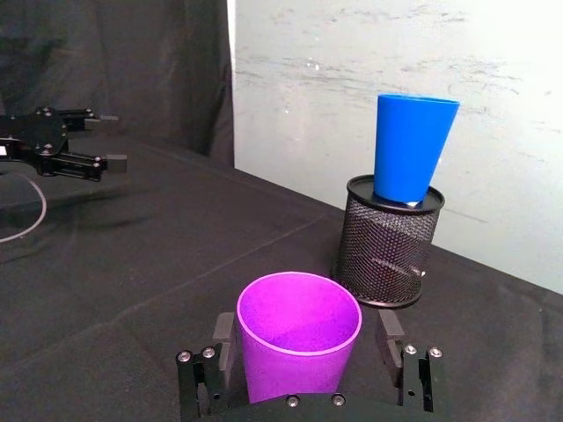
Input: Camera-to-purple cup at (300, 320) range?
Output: 211 millimetres or so.
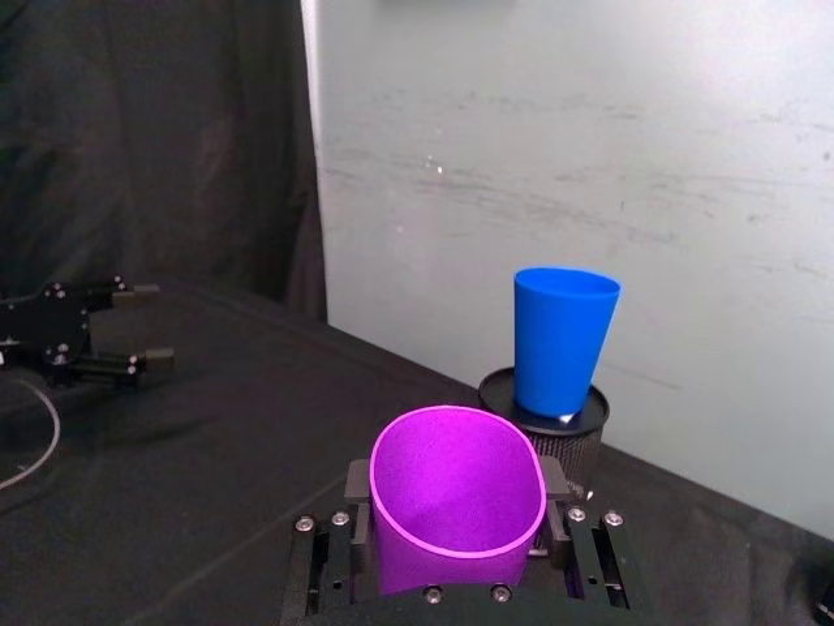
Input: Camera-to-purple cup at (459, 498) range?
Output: 174 millimetres or so.
